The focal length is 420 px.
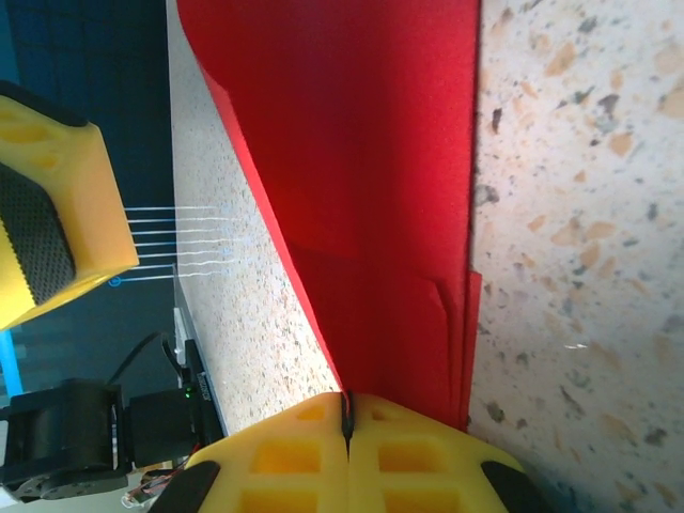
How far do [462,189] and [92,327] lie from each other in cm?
69.4

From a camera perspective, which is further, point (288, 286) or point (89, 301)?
point (89, 301)

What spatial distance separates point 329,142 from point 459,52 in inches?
1.23

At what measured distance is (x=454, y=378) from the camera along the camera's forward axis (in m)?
0.077

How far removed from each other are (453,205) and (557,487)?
46mm

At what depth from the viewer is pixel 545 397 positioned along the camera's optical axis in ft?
0.202

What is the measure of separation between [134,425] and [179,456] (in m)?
0.051

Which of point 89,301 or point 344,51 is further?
point 89,301

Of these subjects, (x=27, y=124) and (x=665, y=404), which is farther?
(x=27, y=124)

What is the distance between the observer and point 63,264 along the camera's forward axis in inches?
2.63

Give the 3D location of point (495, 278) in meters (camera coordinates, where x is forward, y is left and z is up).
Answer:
(0.069, -0.025, -0.003)

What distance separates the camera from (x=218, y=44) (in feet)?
0.323

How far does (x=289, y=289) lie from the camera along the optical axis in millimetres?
162

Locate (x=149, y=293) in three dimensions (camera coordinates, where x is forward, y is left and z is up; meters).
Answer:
(0.642, 0.300, -0.050)

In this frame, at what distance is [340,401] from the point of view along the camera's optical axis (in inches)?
3.31

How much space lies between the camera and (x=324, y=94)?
88 mm

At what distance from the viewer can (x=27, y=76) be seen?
1.671ft

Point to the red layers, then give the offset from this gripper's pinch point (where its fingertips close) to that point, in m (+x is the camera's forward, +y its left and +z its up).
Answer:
[363, 160], offset (-0.008, -0.003, 0.055)
